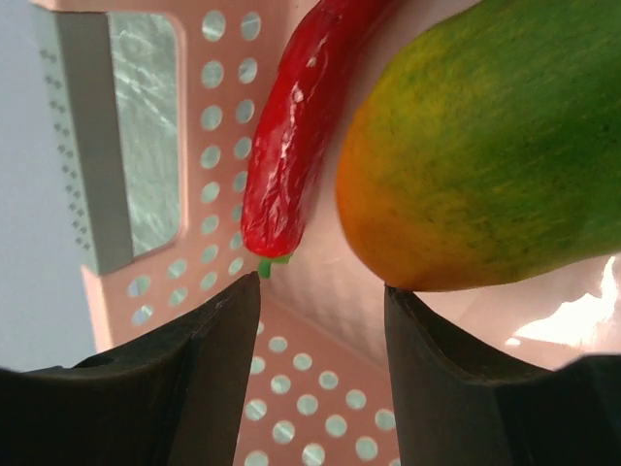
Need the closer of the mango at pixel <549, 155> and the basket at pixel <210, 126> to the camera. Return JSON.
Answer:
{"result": "mango"}
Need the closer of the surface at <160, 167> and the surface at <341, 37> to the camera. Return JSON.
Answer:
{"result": "surface at <341, 37>"}
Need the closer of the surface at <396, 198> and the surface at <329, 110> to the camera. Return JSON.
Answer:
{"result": "surface at <396, 198>"}
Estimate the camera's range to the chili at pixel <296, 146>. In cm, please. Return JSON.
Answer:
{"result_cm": 15.5}
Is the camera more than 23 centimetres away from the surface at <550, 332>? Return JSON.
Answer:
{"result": false}
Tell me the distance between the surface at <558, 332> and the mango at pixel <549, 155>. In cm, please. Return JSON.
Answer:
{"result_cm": 7.9}
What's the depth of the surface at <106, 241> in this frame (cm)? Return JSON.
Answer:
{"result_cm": 14.4}
